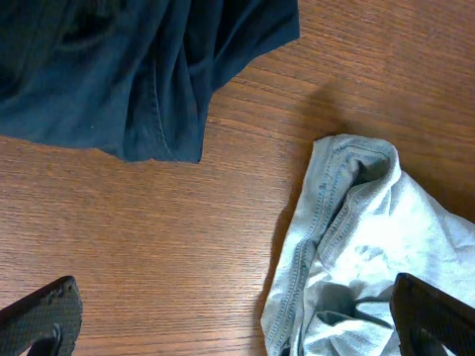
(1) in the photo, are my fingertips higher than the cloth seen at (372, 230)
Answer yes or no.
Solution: no
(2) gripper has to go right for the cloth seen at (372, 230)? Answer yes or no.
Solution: yes
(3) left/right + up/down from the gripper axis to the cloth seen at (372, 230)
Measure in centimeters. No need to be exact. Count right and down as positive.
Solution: 8, 4
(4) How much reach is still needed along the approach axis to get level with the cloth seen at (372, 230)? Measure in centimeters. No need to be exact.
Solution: 8
